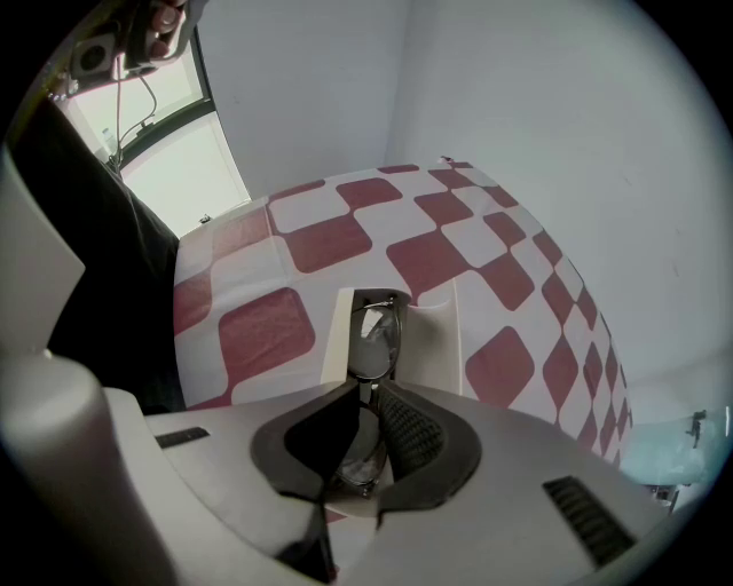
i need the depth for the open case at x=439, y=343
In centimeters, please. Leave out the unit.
14.5
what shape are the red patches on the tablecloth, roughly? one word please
square
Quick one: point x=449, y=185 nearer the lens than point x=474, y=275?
No
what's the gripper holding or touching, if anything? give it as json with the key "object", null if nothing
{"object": "glasses"}
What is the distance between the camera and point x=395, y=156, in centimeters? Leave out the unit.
108.5
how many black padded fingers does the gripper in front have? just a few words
two fingers
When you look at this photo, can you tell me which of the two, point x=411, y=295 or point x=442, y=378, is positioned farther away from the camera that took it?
point x=411, y=295
